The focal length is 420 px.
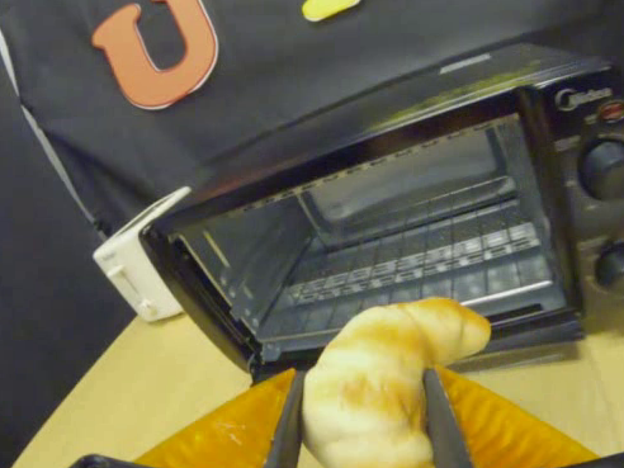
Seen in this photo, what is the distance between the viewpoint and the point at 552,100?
0.171 m

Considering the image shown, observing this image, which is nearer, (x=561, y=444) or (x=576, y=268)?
(x=561, y=444)

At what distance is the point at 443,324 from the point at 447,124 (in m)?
0.117

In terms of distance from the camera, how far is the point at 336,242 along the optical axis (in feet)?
1.538

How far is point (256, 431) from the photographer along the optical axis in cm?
10.1

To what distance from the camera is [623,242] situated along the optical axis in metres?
0.197

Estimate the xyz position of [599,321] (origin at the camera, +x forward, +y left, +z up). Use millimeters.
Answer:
(245, -213, -79)

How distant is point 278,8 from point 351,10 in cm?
13.9

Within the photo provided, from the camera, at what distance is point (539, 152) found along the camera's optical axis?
191mm

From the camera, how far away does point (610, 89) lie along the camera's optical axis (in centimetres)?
15.5

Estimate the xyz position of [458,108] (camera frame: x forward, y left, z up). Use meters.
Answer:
(0.193, -0.075, 0.074)

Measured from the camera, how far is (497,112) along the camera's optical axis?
7.38 inches

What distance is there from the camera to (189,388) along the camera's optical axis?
1.324ft

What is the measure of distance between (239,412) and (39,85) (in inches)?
43.72

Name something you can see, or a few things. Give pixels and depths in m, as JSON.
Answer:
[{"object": "golden croissant", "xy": [377, 398], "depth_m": 0.116}, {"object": "black electric oven", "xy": [421, 195], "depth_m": 0.462}]

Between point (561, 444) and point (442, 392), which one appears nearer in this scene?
point (561, 444)

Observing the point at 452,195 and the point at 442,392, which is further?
the point at 452,195

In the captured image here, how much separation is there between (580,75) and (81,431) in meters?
0.617
